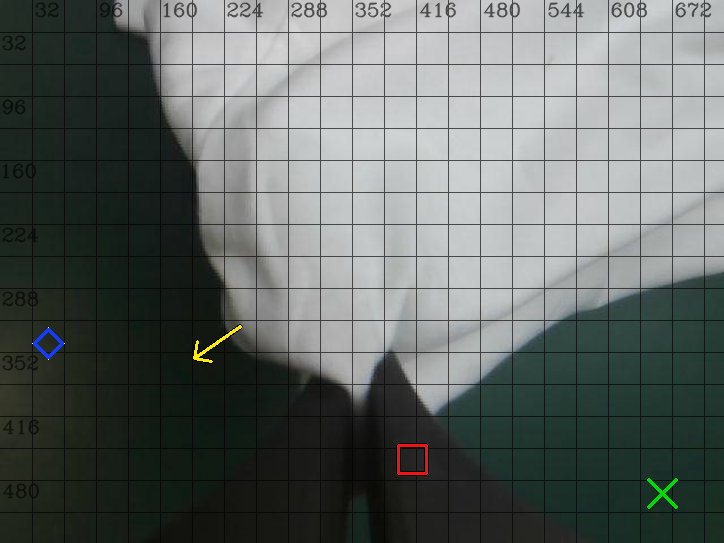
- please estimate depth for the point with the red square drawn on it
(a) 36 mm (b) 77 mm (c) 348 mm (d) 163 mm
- b
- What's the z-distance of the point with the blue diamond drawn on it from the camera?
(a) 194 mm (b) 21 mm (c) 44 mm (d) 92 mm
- a
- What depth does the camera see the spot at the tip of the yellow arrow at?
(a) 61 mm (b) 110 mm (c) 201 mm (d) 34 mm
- c
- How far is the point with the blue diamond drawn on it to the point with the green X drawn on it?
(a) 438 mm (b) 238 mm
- b
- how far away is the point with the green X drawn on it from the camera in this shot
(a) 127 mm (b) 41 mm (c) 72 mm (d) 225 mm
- d
